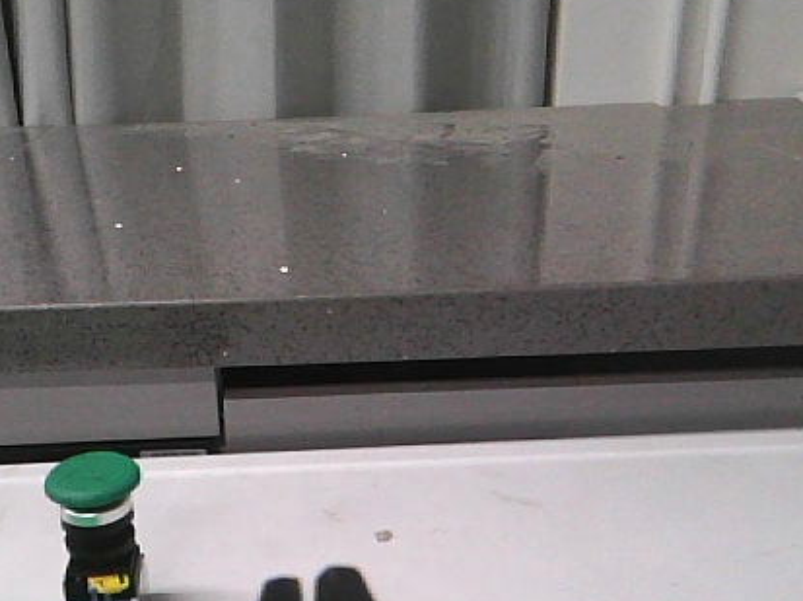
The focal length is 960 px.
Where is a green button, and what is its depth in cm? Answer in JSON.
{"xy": [90, 479], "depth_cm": 38.4}
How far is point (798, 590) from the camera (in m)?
0.430
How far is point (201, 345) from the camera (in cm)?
52.2
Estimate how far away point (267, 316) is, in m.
0.515
